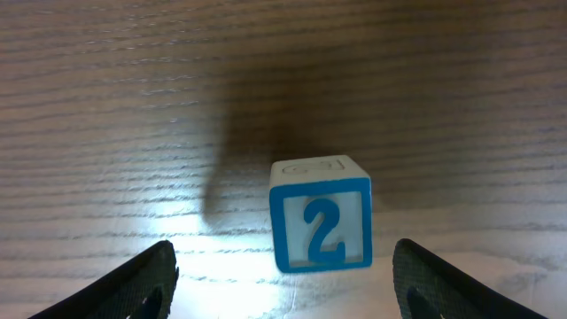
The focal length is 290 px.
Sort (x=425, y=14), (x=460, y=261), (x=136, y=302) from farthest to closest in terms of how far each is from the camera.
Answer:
(x=460, y=261) > (x=425, y=14) > (x=136, y=302)

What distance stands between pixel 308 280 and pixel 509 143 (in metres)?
0.10

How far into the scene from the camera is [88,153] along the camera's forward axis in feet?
0.36

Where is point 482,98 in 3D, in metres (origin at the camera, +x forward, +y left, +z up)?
(0.106, -0.075, 0.022)

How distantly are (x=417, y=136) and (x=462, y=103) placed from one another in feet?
0.07

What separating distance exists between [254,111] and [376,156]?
0.05 meters

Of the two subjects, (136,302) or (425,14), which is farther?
(425,14)

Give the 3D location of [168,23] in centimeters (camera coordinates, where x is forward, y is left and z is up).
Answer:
(10.1, 4.0, 4.7)

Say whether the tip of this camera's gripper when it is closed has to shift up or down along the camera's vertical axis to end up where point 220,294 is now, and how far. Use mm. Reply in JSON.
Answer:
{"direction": "down", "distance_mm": 24}

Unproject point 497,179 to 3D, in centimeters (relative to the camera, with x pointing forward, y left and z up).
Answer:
(11.2, -8.5, -0.8)

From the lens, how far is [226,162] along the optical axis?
111mm

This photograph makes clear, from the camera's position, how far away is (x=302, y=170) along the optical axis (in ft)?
0.31

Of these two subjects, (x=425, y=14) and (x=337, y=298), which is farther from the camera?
(x=337, y=298)

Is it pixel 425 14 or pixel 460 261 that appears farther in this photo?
pixel 460 261

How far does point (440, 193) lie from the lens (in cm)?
11.4

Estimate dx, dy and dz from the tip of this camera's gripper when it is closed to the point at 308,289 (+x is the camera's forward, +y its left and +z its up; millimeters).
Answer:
(28, -12, -21)

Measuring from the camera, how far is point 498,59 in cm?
10.3

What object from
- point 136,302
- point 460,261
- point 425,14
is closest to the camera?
point 136,302

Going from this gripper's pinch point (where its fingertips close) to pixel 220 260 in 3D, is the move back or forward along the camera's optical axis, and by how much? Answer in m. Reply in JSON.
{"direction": "forward", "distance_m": 0.025}

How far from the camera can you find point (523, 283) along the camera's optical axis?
12.2 cm

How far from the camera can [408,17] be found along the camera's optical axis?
100mm

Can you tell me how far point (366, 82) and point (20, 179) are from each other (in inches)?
5.47

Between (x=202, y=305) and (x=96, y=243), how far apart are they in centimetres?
5.2

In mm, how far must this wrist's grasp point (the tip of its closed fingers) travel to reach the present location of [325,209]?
27

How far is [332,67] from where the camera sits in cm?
10.4

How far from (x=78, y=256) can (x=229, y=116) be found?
0.289 feet

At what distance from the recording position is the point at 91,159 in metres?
0.11
